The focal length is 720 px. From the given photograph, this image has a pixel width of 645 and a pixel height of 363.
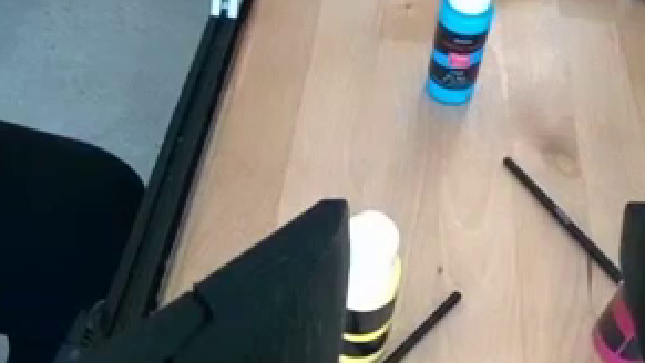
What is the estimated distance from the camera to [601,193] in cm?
44.3

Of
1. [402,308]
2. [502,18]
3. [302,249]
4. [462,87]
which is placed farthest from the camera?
[502,18]

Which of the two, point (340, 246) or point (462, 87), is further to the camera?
point (462, 87)

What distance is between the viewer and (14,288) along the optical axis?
25.30 inches

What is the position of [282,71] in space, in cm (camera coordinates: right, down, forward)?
(-2.6, -7.6, 50.2)

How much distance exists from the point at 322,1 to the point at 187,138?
0.16 metres

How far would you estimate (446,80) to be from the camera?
46.9 cm

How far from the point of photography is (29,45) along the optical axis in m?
1.72

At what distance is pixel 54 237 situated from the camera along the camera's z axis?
64.6cm

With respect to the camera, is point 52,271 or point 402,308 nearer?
point 402,308

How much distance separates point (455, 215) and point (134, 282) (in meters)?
0.18

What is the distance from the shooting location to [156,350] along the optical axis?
6.6 centimetres

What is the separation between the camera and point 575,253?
417mm

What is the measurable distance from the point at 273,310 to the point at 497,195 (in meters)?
0.39

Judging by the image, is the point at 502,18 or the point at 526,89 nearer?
the point at 526,89

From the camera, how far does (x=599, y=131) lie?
0.47m

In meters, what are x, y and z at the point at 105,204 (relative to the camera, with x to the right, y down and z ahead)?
(-0.186, 0.018, 0.667)

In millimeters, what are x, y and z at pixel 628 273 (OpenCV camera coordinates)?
(44, 13, 100)

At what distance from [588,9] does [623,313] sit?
0.29 m

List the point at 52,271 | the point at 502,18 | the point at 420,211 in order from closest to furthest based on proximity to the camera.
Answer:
the point at 420,211
the point at 502,18
the point at 52,271

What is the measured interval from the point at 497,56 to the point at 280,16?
0.16 metres

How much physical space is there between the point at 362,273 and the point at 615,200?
0.704 ft

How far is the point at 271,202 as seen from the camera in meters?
0.44
